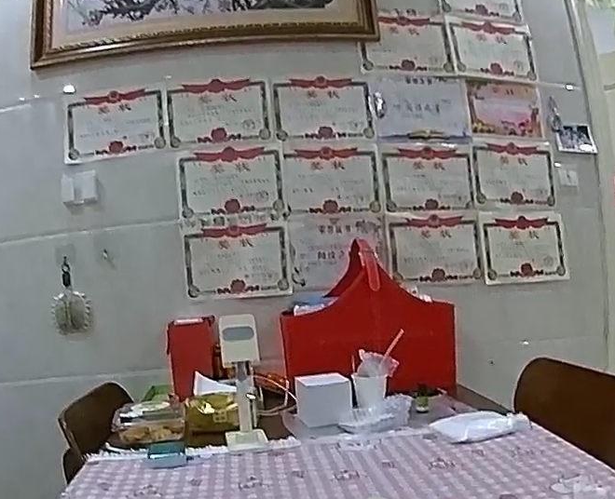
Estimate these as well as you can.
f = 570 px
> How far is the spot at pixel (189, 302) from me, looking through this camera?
1.49 metres
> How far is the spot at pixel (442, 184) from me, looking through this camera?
1.58 metres
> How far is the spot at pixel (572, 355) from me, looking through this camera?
1.60 metres
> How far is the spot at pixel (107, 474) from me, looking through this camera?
0.83 metres
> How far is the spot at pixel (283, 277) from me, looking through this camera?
1.52 metres
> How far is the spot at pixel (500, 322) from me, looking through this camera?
1.58 metres
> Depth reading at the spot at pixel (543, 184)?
1.62 metres
